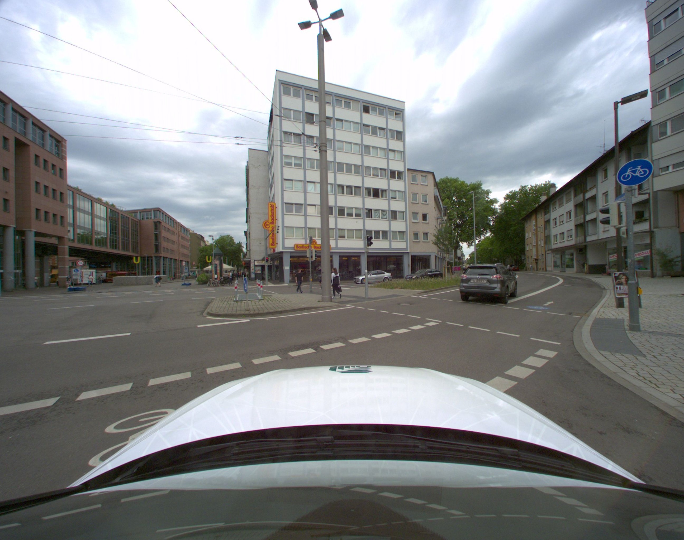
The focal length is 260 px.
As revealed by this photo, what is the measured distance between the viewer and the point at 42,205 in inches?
1218

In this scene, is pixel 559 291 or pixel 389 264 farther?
pixel 389 264

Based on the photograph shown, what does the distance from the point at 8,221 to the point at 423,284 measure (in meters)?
41.6

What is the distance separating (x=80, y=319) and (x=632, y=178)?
1684cm

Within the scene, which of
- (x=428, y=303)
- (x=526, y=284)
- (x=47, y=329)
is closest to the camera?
(x=47, y=329)

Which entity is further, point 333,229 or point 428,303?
point 333,229

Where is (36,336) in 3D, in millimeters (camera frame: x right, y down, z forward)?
(-7786, 1694, 6423)

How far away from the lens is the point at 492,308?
949 cm

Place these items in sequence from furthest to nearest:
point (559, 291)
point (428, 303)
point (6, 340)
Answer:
point (559, 291) > point (428, 303) > point (6, 340)

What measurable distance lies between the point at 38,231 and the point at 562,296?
50691 mm

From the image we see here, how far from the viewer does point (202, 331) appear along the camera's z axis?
6.87 metres

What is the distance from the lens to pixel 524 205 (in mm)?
70545

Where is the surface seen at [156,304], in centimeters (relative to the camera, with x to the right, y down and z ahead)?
(-1027, 189, 1379)

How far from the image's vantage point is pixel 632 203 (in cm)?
2412

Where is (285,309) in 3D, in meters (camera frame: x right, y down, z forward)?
(-2.37, 1.57, 9.94)

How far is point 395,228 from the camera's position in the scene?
35428mm

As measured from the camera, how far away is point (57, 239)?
34297mm

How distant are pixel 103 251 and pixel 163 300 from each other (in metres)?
57.1

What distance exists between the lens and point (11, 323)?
8.21 m

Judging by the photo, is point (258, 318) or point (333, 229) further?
point (333, 229)

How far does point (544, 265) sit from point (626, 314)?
2048 inches

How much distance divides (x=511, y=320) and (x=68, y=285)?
49490mm

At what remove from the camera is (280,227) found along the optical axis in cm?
2979
